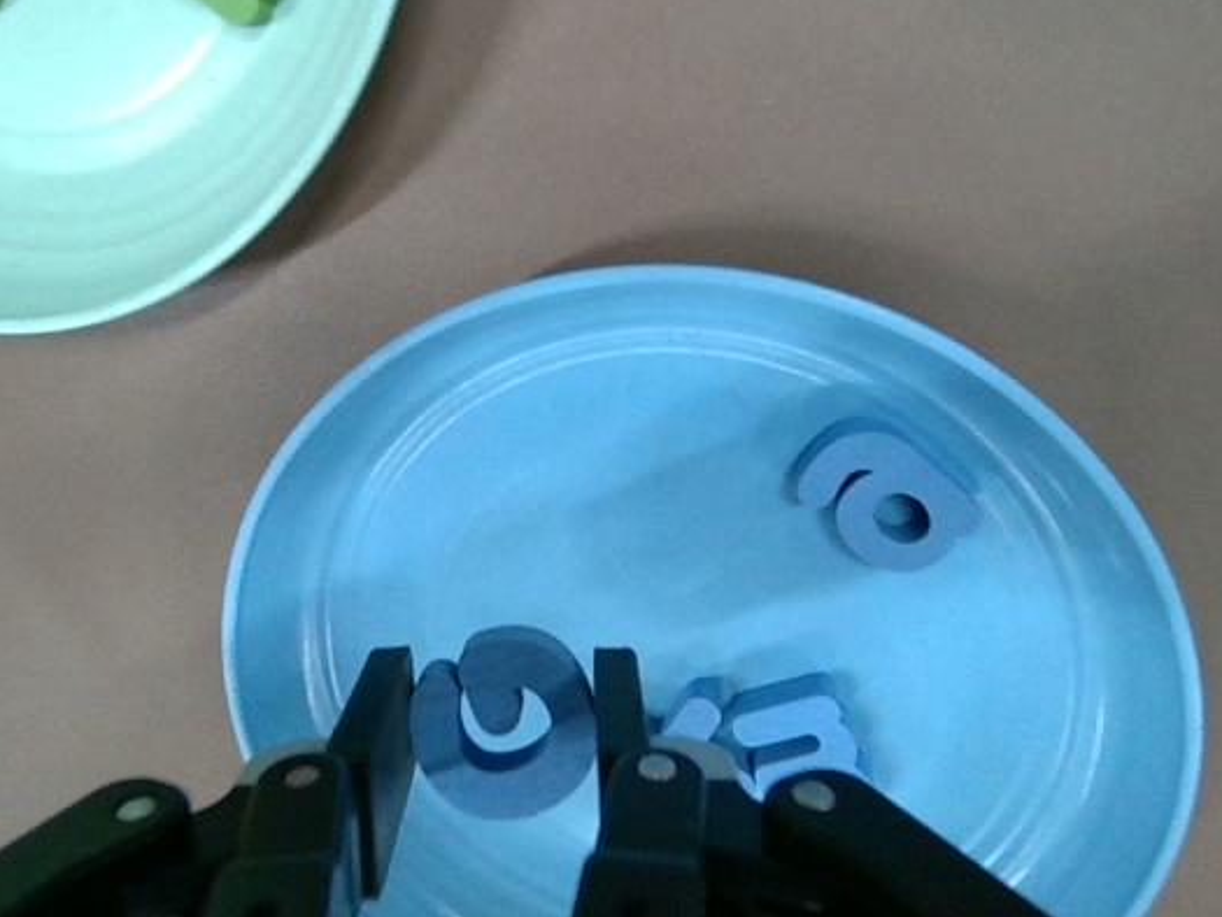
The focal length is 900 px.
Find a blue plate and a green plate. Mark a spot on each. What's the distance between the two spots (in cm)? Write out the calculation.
Blue plate: at (559, 459), depth ≈ 19.4 cm
Green plate: at (108, 138), depth ≈ 19.5 cm
Gap in the image plane ≈ 12.0 cm
Depth gap = 19.5 - 19.4 = 0.1 cm
Total distance = sqrt(gap in the image plane^2 + depth gap^2) = sqrt(12.0^2 + 0.1^2) = 12.0 cm
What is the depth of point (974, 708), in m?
0.192
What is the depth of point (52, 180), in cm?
19.8
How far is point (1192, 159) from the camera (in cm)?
16.1
